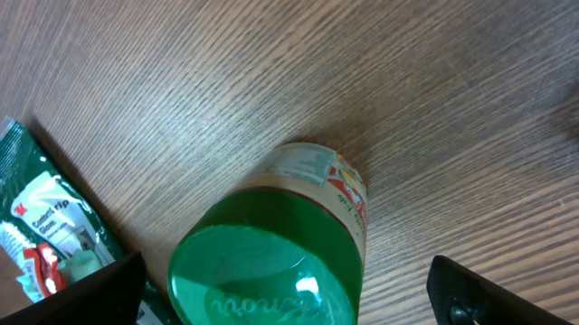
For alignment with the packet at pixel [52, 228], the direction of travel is left.
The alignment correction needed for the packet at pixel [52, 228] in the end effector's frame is 19 centimetres to the left and 7 centimetres down.
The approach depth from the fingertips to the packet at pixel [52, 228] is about 11 centimetres.
